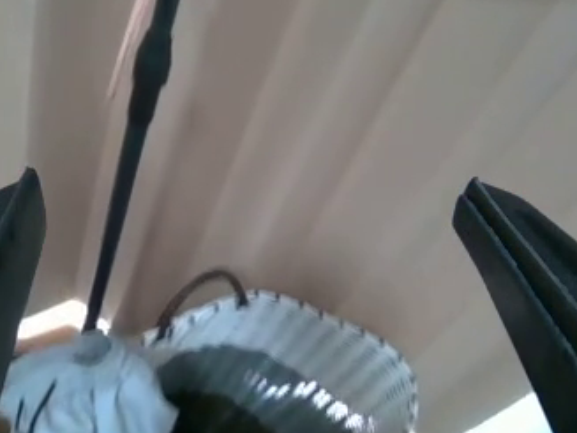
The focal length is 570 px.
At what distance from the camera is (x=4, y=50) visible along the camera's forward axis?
738mm

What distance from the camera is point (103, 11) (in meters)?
0.684

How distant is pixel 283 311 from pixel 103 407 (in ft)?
1.056

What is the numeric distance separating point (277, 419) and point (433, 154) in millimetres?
541

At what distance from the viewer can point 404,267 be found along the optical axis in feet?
3.073

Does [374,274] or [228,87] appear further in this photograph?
[374,274]

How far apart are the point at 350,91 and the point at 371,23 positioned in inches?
3.40

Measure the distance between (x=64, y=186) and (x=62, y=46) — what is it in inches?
10.39

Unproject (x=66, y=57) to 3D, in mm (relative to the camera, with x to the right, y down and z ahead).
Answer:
(-286, -206, 716)

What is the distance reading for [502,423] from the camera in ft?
3.995

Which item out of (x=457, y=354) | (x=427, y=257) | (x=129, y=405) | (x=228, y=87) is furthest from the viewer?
(x=457, y=354)

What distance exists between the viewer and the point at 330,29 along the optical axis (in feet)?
2.204

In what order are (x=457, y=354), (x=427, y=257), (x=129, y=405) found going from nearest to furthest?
(x=129, y=405), (x=427, y=257), (x=457, y=354)

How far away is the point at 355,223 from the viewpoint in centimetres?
87.6

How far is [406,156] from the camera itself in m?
0.789

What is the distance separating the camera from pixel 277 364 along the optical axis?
37.67 inches

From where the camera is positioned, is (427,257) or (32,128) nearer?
(32,128)

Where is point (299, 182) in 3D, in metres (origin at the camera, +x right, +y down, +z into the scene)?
(0.014, -0.047, 0.820)

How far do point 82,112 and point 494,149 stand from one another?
1.829 feet

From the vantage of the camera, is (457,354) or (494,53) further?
(457,354)

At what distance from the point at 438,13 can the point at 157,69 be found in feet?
1.083

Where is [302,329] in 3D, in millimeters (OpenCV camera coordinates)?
(21, 171, 884)

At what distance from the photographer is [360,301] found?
39.53 inches
